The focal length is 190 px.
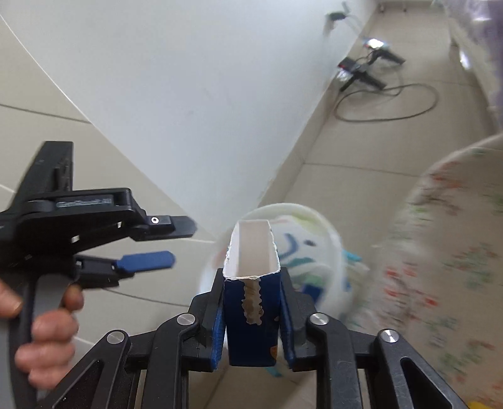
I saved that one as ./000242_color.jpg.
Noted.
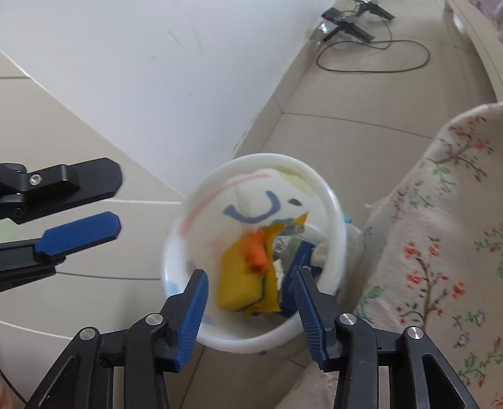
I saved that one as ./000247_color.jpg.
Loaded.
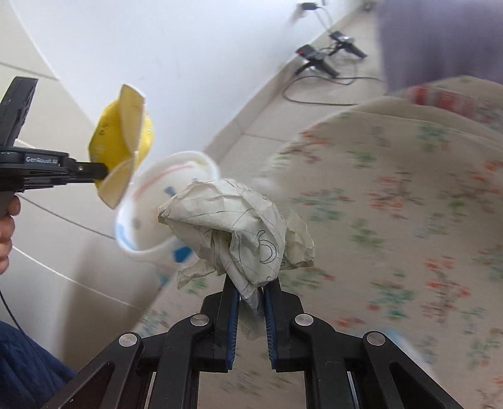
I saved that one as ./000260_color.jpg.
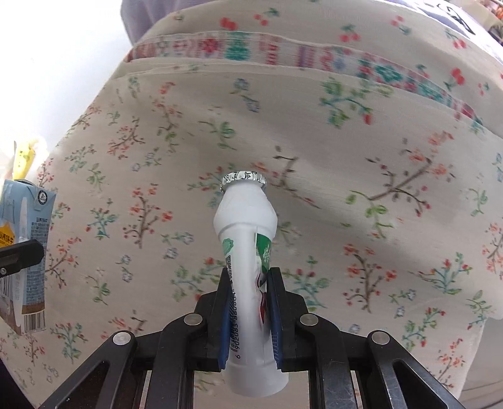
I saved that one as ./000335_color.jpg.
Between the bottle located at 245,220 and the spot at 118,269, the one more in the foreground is the bottle located at 245,220.
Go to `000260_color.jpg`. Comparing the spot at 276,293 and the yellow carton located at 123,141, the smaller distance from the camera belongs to the spot at 276,293.
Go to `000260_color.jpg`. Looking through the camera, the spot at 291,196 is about 0.215 m away.
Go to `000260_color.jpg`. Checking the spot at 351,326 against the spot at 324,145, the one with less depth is the spot at 351,326.
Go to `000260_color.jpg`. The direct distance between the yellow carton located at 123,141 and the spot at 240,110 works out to 0.685 m.
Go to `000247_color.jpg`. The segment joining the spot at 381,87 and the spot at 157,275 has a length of 0.939 m.
